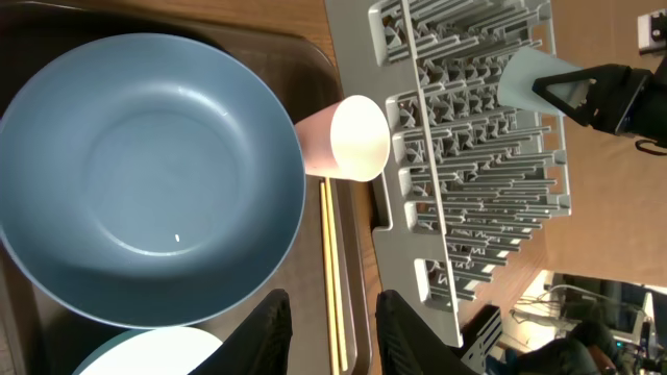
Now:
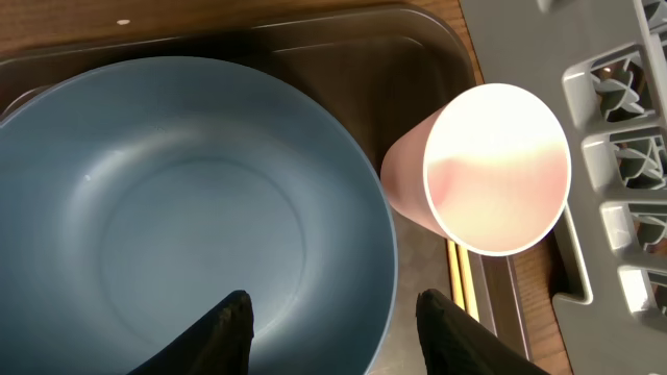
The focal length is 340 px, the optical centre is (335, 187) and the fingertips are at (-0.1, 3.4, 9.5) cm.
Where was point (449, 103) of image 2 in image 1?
[341, 102]
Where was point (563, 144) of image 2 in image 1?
[387, 133]
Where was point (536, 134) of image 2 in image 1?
[376, 126]
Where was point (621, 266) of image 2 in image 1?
[406, 202]
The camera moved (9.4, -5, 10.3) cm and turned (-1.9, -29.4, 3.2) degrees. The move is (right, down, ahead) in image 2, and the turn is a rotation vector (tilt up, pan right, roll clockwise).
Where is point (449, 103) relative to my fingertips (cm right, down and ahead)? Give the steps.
Same point in image 1: (341, 102)
Lens distortion: small
Corrected for the turn = (341, 102) rotated by (1.9, 29.4, -3.2) degrees = (529, 70)
Parallax in x = 529 - 449 = 80 px
Pixels from centre = 529 - 335 = 194 px
Depth = (focal length * move right - pixels from centre * move ahead) / parallax = (340 * 9.4 - 194 * 10.3) / 80 = (3196 - 1998.2) / 80 = 1197.8 / 80 = 15.0 cm
Right of the camera = (x - centre x) * depth / focal length = (449 - 335) * 15.0 / 340 = 5.0 cm
Down from the camera = (y - centre y) * depth / focal length = (103 - 187) * 15.0 / 340 = -3.7 cm
From the fingertips = (right, down, depth) - fingertips = (5.0, -3.7, 15.0) - (-0.1, 3.4, 9.5) = (5.1, -7.1, 5.5) cm
Would closing now pinch that exact spot? no
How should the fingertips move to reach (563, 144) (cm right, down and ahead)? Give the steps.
Same point in image 1: (387, 133)
Lens distortion: small
Corrected for the turn = (387, 133) rotated by (1.9, 29.4, -3.2) degrees = (598, 96)
Parallax in y = 96 - 144 = -48 px
Pixels from centre = 96 - 187 = -91 px
Depth = (focal length * move down - pixels from centre * move ahead) / parallax = (340 * (-5) - (-91) * 10.3) / (-48) = (-1700 - (-937.3)) / (-48) = -762.7 / (-48) = 15.9 cm
Right of the camera ~ 10.8 cm
Down from the camera ~ -2.1 cm
From the fingertips = (right, down, depth) - fingertips = (10.8, -2.1, 15.9) - (-0.1, 3.4, 9.5) = (10.9, -5.5, 6.4) cm
Would closing now pinch that exact spot? no
